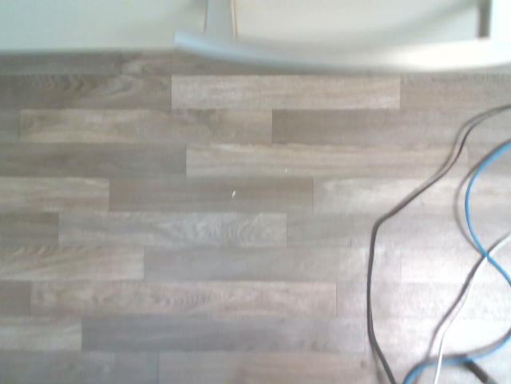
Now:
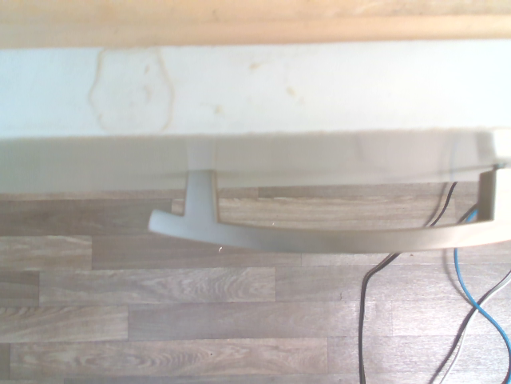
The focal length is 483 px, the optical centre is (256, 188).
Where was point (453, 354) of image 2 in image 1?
[460, 301]
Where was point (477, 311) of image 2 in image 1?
[486, 260]
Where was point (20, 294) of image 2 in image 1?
[40, 234]
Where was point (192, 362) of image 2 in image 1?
[204, 302]
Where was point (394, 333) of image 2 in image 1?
[403, 279]
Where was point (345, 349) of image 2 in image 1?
[353, 294]
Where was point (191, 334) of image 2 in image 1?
[204, 275]
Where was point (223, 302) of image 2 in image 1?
[236, 246]
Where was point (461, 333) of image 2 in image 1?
[468, 281]
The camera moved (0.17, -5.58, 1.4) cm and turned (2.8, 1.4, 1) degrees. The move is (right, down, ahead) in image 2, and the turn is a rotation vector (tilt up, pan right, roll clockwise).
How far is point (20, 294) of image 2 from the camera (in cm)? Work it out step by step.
Same point in image 1: (40, 234)
Lens distortion: small
Corrected for the turn = (40, 234) rotated by (-2.8, -1.4, -1) degrees = (25, 263)
Parallax in y = 263 - 294 = -31 px
Pixels from centre = 263 - 188 = 75 px
Depth = (focal length * move down - pixels from centre * move ahead) / parallax = (483 * (-5.58) - 75 * 1.4) / (-31) = (-2695.14 - 105) / (-31) = -2800.14 / (-31) = 90.3 cm
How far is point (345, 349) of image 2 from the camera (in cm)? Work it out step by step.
Same point in image 1: (353, 294)
Lens distortion: small
Corrected for the turn = (353, 294) rotated by (-2.8, -1.4, -1) degrees = (344, 317)
Parallax in y = 317 - 349 = -32 px
Pixels from centre = 317 - 188 = 129 px
Depth = (focal length * move down - pixels from centre * move ahead) / parallax = (483 * (-5.58) - 129 * 1.4) / (-32) = (-2695.14 - 180.6) / (-32) = -2875.74 / (-32) = 89.9 cm
